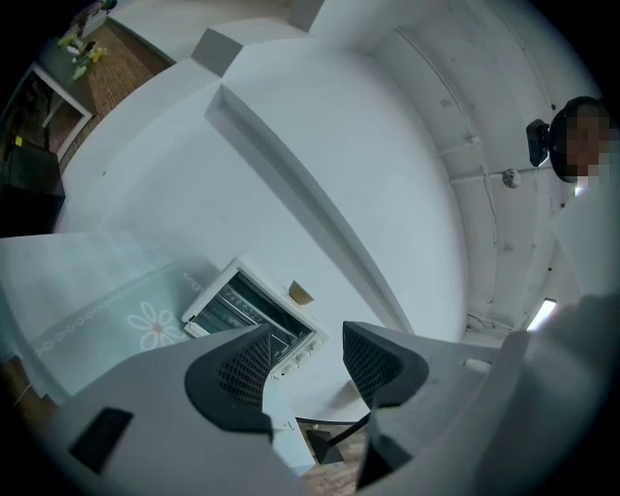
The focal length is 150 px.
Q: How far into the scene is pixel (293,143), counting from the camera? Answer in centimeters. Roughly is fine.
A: Depth: 59 centimeters.
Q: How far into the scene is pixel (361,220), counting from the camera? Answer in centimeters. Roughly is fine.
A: Depth: 75 centimeters.
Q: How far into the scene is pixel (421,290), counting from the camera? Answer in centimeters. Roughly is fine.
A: Depth: 107 centimeters.
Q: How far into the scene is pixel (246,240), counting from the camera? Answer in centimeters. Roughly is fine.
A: Depth: 69 centimeters.
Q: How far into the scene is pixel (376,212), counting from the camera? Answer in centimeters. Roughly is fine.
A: Depth: 79 centimeters.
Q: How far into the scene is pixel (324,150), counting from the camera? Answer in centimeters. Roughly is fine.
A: Depth: 64 centimeters.
